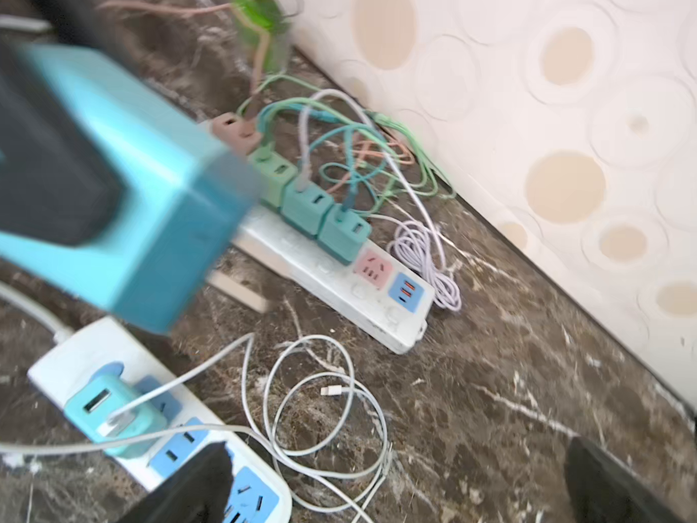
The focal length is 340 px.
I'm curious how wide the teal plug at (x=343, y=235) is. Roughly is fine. 4cm
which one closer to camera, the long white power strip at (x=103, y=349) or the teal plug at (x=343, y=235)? The long white power strip
